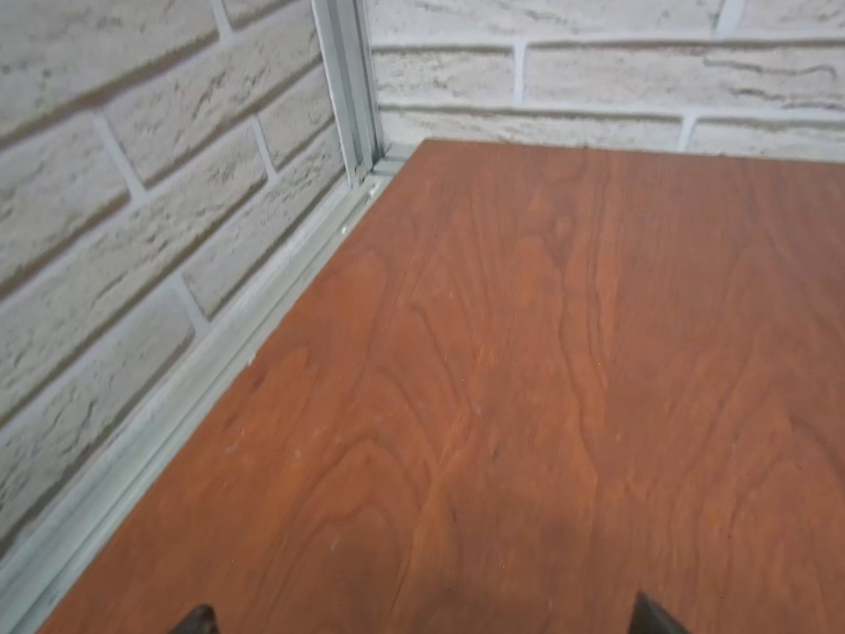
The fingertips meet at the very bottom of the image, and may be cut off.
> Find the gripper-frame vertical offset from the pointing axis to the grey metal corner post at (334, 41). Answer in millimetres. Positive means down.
-155
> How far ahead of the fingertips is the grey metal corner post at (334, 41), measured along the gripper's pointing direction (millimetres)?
407
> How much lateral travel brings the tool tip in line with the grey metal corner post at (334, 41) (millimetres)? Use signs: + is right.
-74
